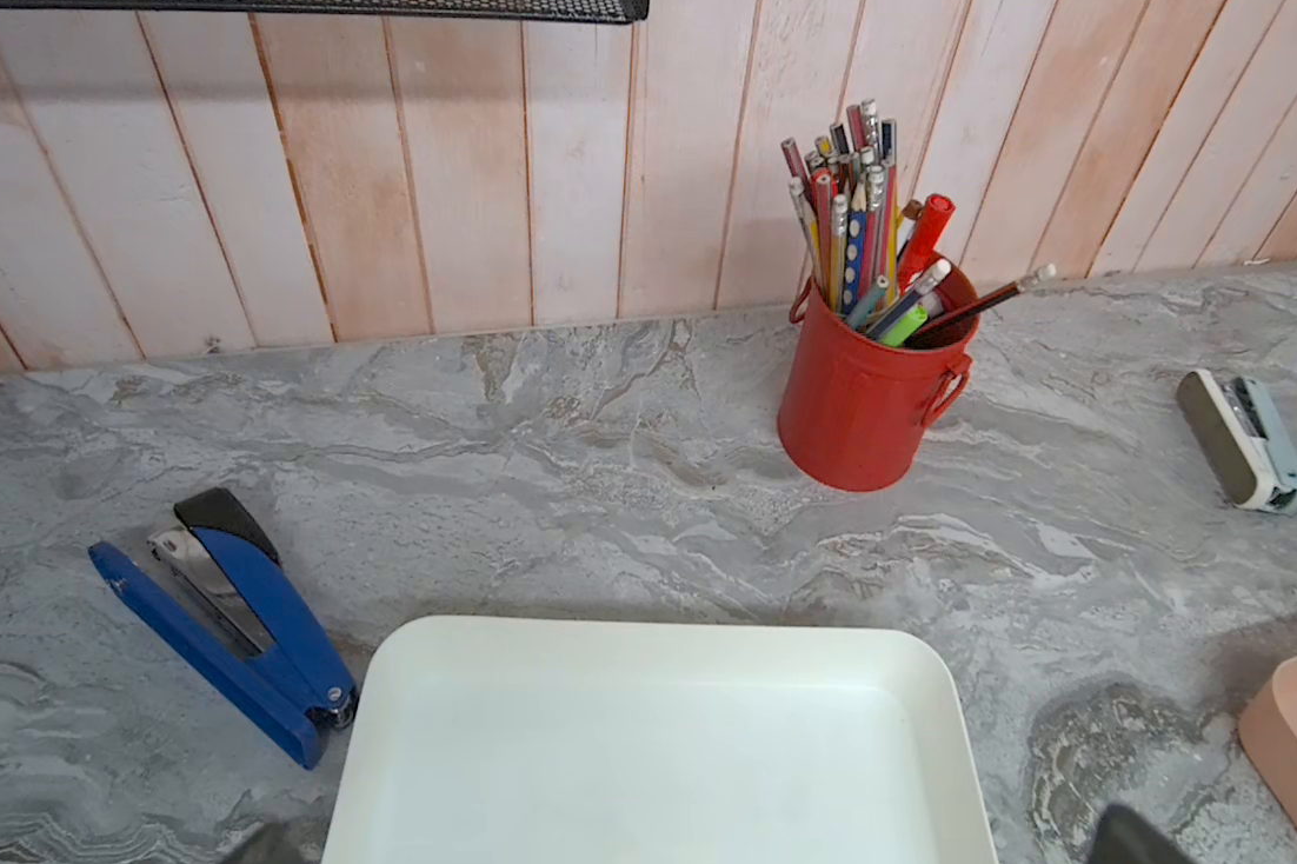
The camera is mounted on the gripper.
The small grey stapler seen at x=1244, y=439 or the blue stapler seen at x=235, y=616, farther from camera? The small grey stapler.
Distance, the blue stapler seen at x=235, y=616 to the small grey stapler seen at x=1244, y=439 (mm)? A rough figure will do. 590 mm.
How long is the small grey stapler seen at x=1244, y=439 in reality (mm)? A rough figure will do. 100 mm.
